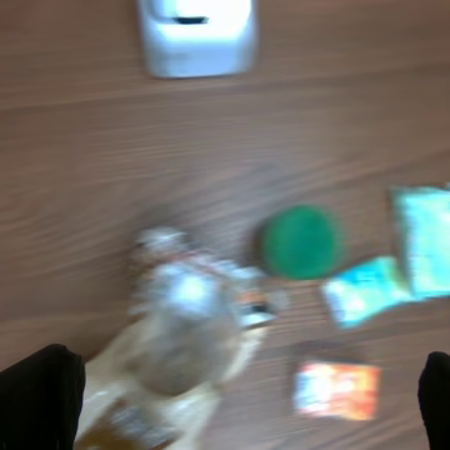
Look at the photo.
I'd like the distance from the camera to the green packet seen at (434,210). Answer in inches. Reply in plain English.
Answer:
The depth of the green packet seen at (434,210) is 17.2in.
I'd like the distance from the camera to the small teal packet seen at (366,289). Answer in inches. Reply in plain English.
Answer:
The depth of the small teal packet seen at (366,289) is 16.2in.
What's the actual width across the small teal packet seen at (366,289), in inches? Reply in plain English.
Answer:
To fit around the small teal packet seen at (366,289), the fingers should spread 2.0in.
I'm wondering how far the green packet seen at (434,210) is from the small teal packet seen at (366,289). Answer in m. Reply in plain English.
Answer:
Going straight from the small teal packet seen at (366,289) to the green packet seen at (434,210) covers 0.118m.
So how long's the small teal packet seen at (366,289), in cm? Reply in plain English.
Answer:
Based on the photo, the length of the small teal packet seen at (366,289) is estimated at 8.1cm.
